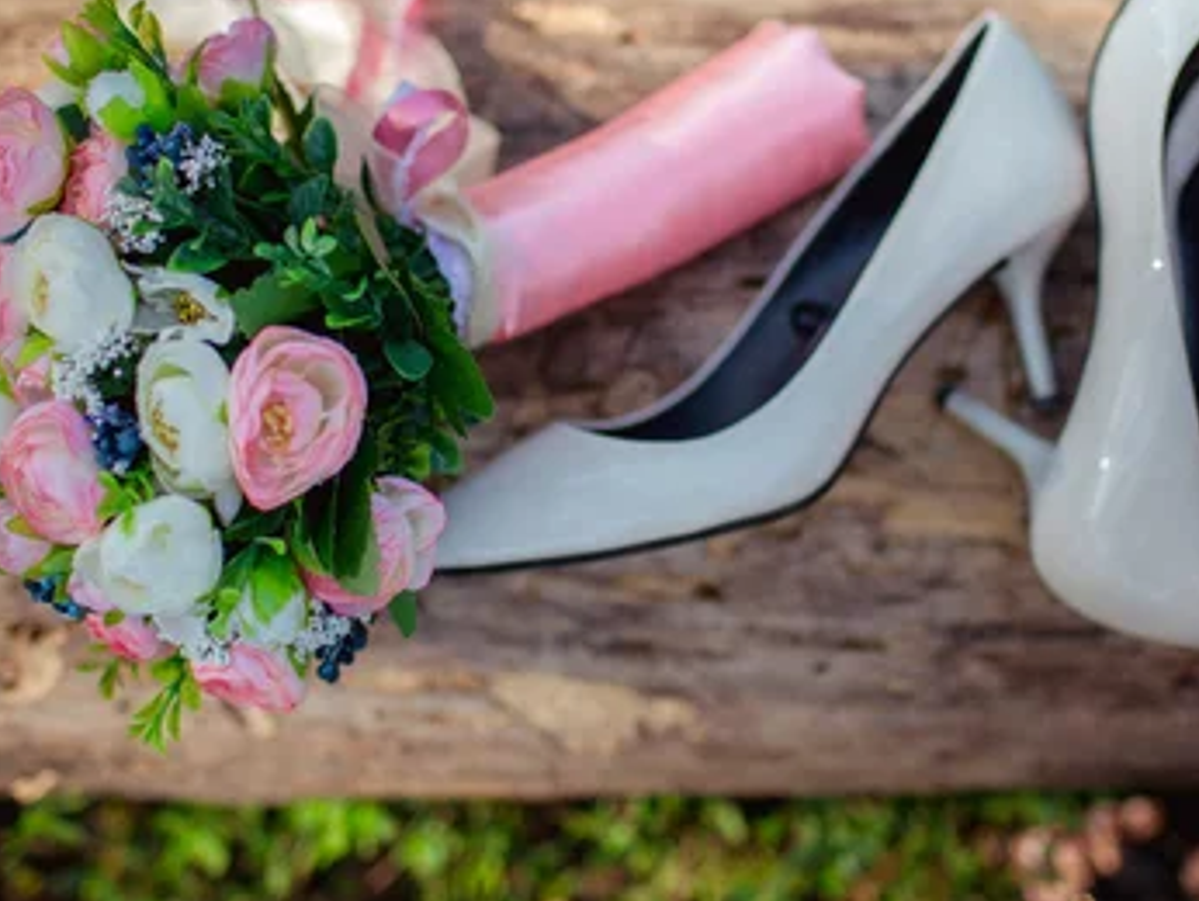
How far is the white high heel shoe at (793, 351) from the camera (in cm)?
58.8
